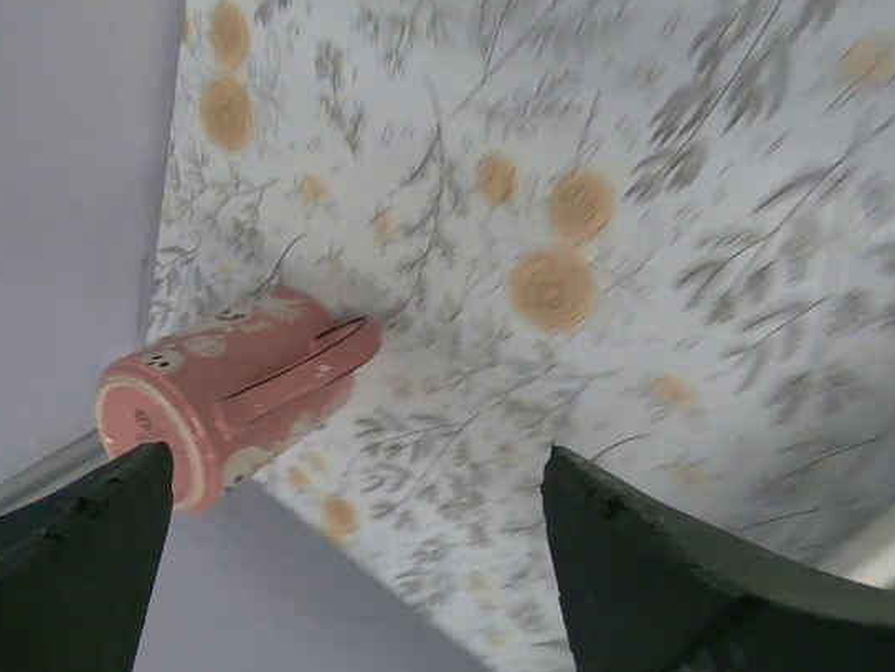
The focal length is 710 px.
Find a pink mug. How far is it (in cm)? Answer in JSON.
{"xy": [228, 390], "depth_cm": 33.8}
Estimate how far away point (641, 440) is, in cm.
32.5
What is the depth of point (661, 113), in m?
0.266
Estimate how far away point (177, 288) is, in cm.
47.6
